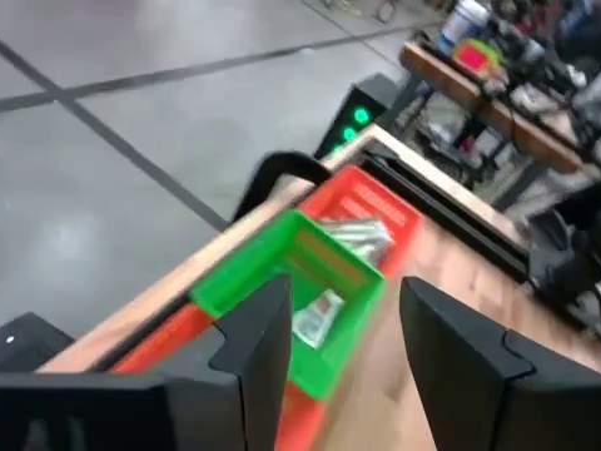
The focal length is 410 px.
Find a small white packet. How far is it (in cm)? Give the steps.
Pixel: (312, 320)
Edge pixels: (304, 309), (331, 324)
Size in the image = sqrt((331 - 304)^2 + (324 - 309)^2) = 31 px
Real size ≈ 3.0 cm
Depth = focal length * real size / size in the image = 410 * 3.0 / 31 = 39.7 cm
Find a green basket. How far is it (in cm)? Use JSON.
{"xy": [293, 248], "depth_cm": 40.1}
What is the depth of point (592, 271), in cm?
56.2
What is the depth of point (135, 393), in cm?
3.4
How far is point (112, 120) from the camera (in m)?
1.772
